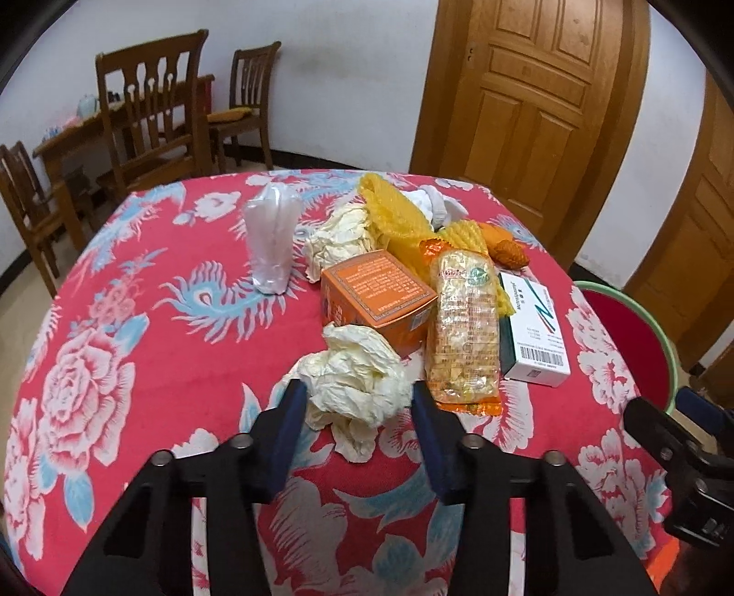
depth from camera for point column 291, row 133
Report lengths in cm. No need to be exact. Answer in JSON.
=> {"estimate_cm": 151}
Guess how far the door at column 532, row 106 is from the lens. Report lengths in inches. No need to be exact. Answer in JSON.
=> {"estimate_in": 36}
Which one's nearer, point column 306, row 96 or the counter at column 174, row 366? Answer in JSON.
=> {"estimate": "counter at column 174, row 366"}
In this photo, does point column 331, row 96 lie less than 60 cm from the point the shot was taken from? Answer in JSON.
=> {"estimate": false}
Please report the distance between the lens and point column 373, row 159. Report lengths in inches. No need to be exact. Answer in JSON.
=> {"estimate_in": 56}
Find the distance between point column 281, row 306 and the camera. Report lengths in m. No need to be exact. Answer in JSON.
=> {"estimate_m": 0.19}
